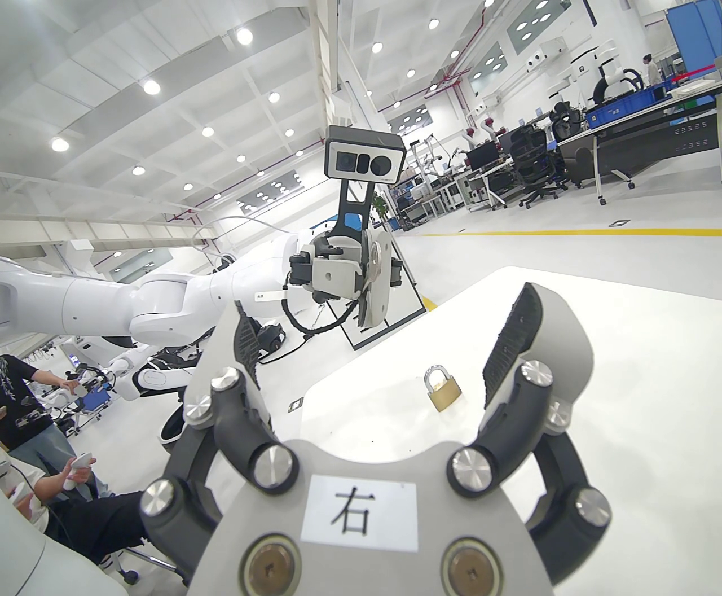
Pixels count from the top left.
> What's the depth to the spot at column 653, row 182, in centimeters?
247.2
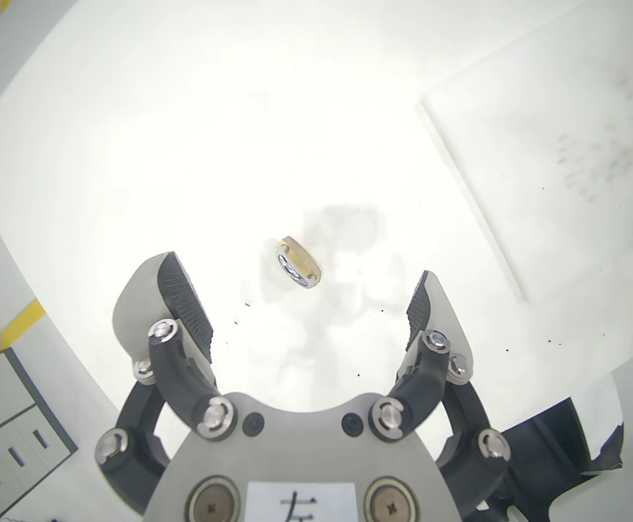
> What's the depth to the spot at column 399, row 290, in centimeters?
21.1
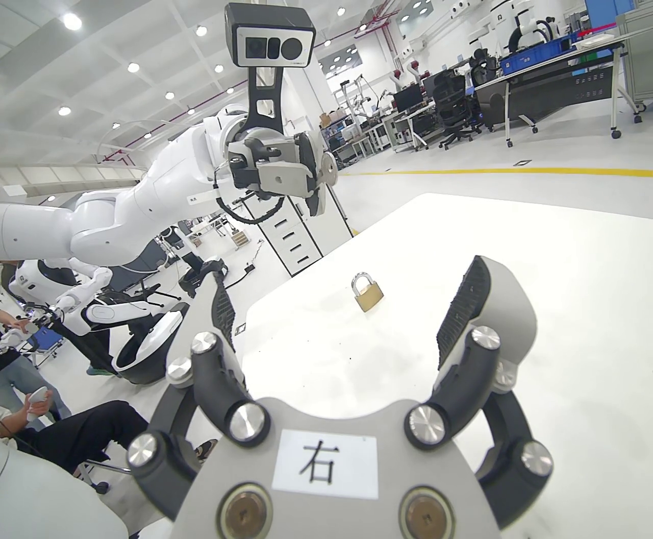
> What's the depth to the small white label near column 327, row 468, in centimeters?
4.9
